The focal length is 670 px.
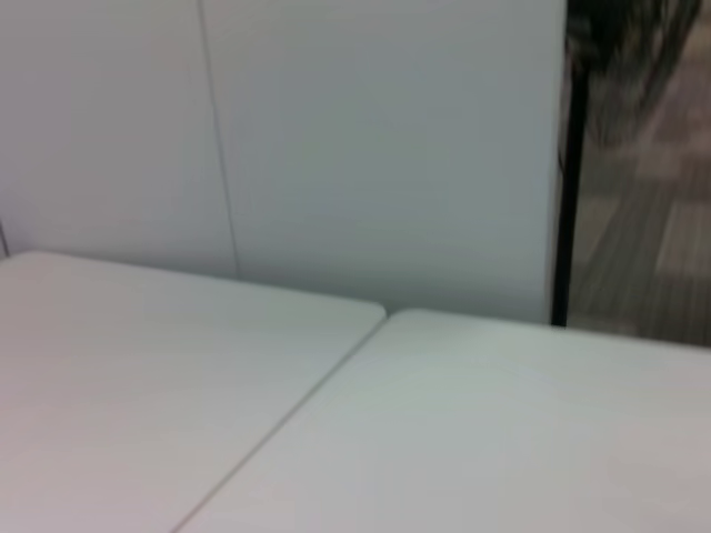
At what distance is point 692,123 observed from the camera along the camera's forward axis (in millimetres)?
3047

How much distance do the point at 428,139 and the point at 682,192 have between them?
2080 mm

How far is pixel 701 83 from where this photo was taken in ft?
10.407

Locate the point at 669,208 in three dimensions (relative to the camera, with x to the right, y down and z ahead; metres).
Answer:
(1.089, -0.209, 2.318)

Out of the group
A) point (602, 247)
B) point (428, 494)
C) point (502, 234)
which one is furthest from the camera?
point (602, 247)

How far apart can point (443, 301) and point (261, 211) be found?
0.776 ft

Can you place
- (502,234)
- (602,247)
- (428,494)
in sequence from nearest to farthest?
1. (428,494)
2. (502,234)
3. (602,247)

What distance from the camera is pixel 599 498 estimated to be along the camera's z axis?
0.439 meters

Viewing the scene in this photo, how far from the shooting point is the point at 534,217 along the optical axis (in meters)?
0.674

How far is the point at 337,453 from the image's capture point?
50.4cm

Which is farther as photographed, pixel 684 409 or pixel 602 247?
pixel 602 247

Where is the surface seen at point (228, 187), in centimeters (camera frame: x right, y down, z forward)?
(-14.1, -9.8, 79.9)

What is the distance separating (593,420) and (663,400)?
0.201 feet

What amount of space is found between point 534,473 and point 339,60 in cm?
43.6

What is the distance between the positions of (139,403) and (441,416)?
0.259 metres

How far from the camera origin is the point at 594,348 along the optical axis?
0.605 m

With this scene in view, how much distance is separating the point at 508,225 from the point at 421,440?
10.59 inches

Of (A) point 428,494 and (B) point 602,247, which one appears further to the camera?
(B) point 602,247

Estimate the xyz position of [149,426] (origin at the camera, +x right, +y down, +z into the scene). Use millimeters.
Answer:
(-161, 128, 554)

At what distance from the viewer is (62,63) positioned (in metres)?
0.818

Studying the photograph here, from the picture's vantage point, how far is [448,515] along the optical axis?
0.437 m

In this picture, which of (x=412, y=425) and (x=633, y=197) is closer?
(x=412, y=425)

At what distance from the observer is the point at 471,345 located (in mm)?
629
